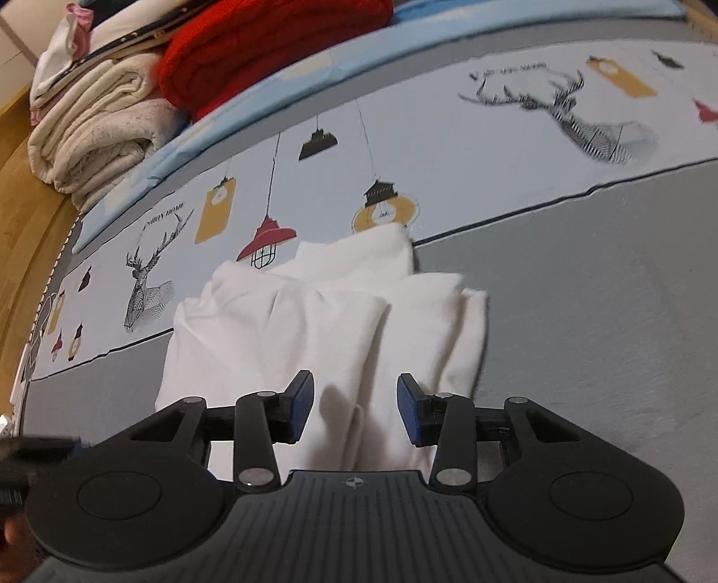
The direct distance between the bed cover @ 584,314 and the red blanket @ 251,58 works out to 79.9 cm.
The distance from the camera to the red blanket @ 251,58 is 59.5 cm.
distance from point 81,263 to point 382,567 is roughly 97.2 cm
From the viewpoint of this photo, the bed cover @ 584,314 is 19.1 cm away.
By my estimate, point 246,121 is 55.9 cm from the camera.
The range from the camera to point 574,71 is 30.5 cm.
Comparing point 382,567 with point 84,181, the object at greater depth is point 84,181.
Point 547,355 is at a depth of 19.1 cm.
